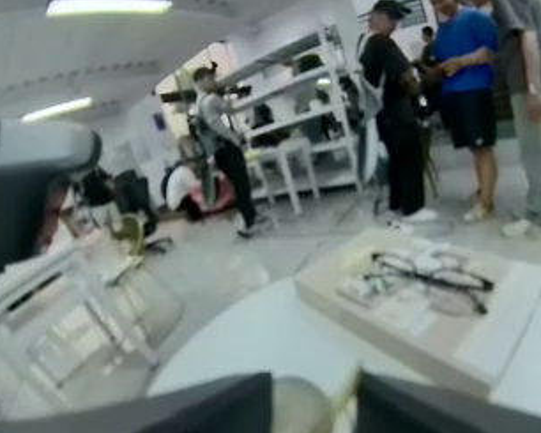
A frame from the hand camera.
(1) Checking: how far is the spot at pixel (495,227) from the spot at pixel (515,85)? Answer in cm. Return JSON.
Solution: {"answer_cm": 89.8}
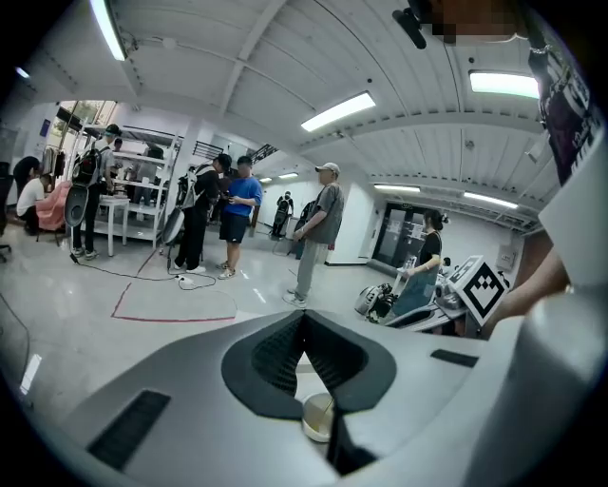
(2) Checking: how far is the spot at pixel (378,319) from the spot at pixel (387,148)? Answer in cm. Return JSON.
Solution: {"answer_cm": 304.0}
